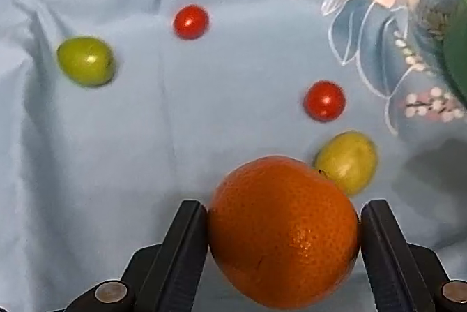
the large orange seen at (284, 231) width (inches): 1.6
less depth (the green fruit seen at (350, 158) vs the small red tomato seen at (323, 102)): green fruit
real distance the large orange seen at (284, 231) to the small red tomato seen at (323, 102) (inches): 7.5
